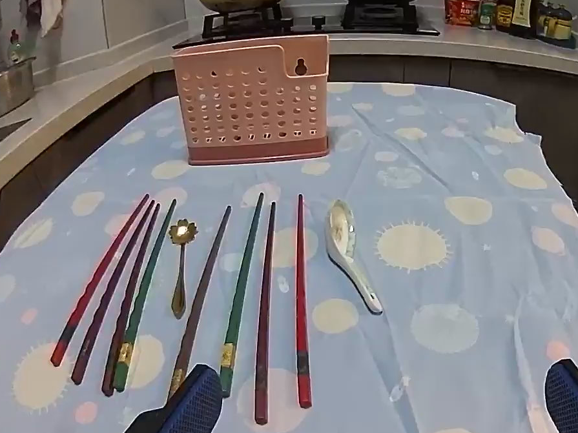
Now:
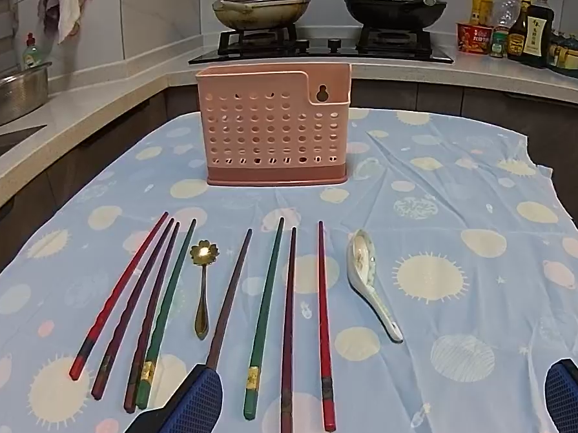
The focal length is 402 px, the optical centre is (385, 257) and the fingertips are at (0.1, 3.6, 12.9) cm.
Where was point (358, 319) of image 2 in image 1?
[336, 291]
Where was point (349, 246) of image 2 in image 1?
[327, 217]
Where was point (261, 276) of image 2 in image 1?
[239, 252]
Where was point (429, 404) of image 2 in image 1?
[408, 376]
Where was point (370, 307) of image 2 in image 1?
[348, 279]
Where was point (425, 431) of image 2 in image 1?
[404, 405]
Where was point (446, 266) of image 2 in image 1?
[429, 234]
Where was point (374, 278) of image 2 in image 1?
[354, 249]
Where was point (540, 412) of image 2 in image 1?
[528, 383]
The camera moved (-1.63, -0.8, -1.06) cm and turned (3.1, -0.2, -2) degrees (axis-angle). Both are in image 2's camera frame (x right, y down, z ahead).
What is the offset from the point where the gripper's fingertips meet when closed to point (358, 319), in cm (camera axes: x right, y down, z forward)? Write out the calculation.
Same point in image 1: (336, 291)
Lens distortion: small
Without the rotation = (336, 291) rotated by (-3.1, 0.2, 2) degrees = (336, 311)
Disparity in x = 336 - 358 = -22 px
Pixels from centre = 336 - 385 = -49 px
Depth = (focal length × move right - pixels from centre × move ahead) / disparity = (402 × (-1.63) - (-49) × (-1.06)) / (-22) = (-655.26 - 51.94) / (-22) = -707.2 / (-22) = 32.1 cm
Right of the camera = (x - centre x) × depth / focal length = (358 - 385) × 32.1 / 402 = -2.2 cm
Down from the camera = (y - centre y) × depth / focal length = (319 - 257) × 32.1 / 402 = 5.0 cm
From the fingertips = (right, down, depth) - fingertips = (-2.2, 5.0, 32.1) - (0.1, 3.6, 12.9) = (-2.3, 1.4, 19.2) cm
Is that point where the fingertips would close? no
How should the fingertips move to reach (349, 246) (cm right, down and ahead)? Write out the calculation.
Same point in image 1: (327, 217)
Lens distortion: small
Without the rotation = (327, 217) rotated by (-3.1, 0.2, 2) degrees = (330, 237)
Disparity in x = 330 - 349 = -19 px
Pixels from centre = 330 - 385 = -55 px
Depth = (focal length × move right - pixels from centre × move ahead) / disparity = (402 × (-1.63) - (-55) × (-1.06)) / (-19) = (-655.26 - 58.3) / (-19) = -713.56 / (-19) = 37.6 cm
Right of the camera = (x - centre x) × depth / focal length = (349 - 385) × 37.6 / 402 = -3.4 cm
Down from the camera = (y - centre y) × depth / focal length = (246 - 257) × 37.6 / 402 = -1.0 cm
From the fingertips = (right, down, depth) - fingertips = (-3.4, -1.0, 37.6) - (0.1, 3.6, 12.9) = (-3.5, -4.6, 24.7) cm
Is that point where the fingertips would close? no
